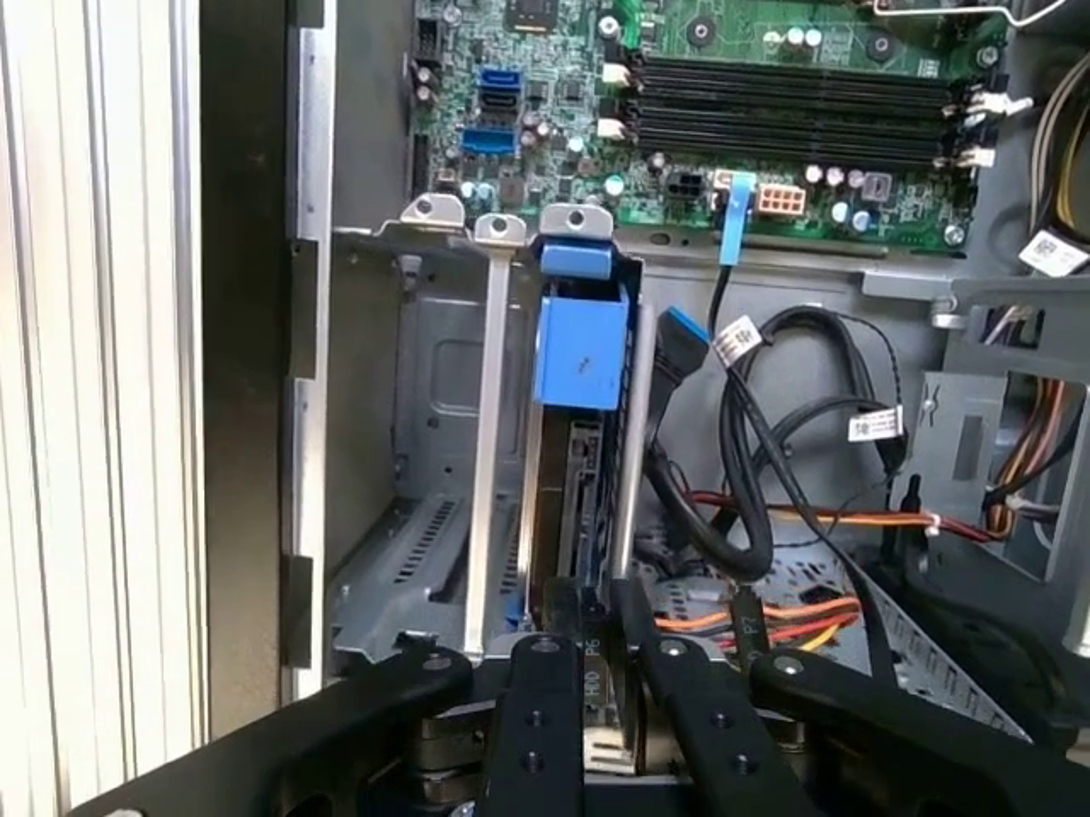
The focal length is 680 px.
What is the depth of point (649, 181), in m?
0.290
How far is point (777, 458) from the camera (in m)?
0.263
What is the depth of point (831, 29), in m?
0.276
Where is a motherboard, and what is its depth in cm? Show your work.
Location: (625, 106)
Edge pixels: (415, 95), (993, 133)
Size in the image = √((993 - 415)² + (133 - 95)²) = 579 px
Actual size ≈ 23.5 cm
Distance from the camera = focal length · actual size / size in the image = 680 · 23.5 / 579 = 27.6 cm
